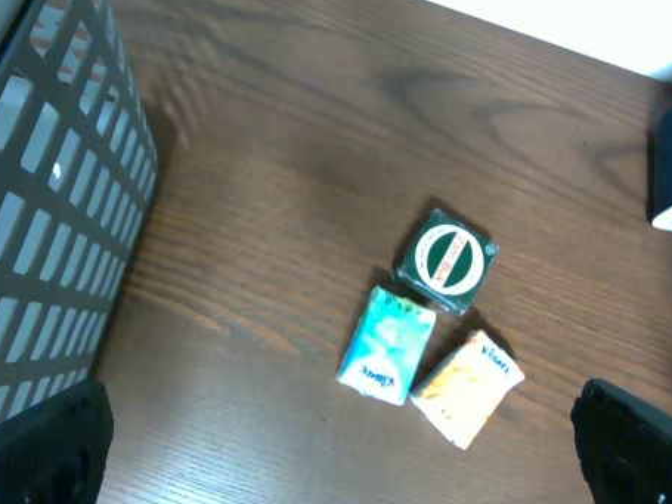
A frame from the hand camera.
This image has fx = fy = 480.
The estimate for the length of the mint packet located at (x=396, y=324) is 0.076 m.
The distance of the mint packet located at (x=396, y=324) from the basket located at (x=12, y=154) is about 0.263 m.
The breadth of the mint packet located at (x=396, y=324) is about 0.050 m.
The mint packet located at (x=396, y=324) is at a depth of 0.355 m.
